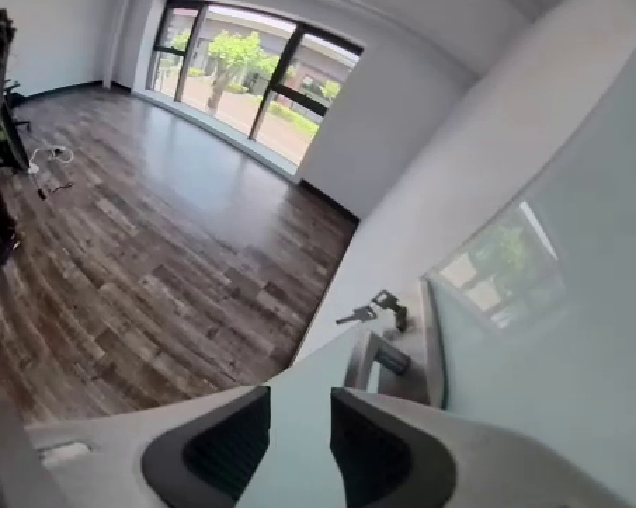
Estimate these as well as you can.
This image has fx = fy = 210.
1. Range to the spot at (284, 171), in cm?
264.7 centimetres
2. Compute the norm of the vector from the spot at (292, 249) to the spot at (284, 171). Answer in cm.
133.1 centimetres
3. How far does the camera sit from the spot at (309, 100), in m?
2.363 metres
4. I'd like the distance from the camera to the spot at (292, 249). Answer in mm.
1812 millimetres
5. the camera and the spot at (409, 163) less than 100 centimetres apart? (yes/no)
no
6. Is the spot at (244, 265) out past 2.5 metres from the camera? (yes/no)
no
